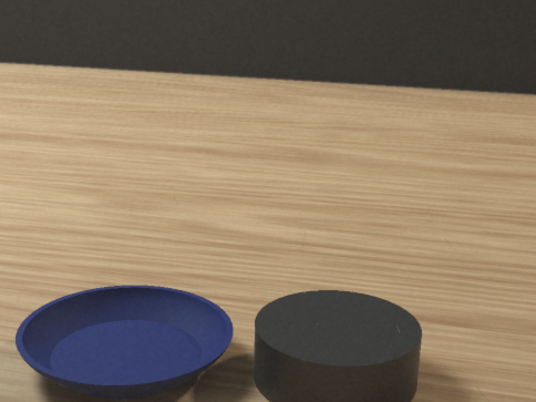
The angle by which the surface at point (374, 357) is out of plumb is 90°.
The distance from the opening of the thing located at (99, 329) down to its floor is 0.01 m.
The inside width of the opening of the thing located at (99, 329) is 0.08 m.
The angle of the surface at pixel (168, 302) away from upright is 41°.
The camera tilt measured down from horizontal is 19°.
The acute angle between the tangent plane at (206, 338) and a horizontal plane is 41°.
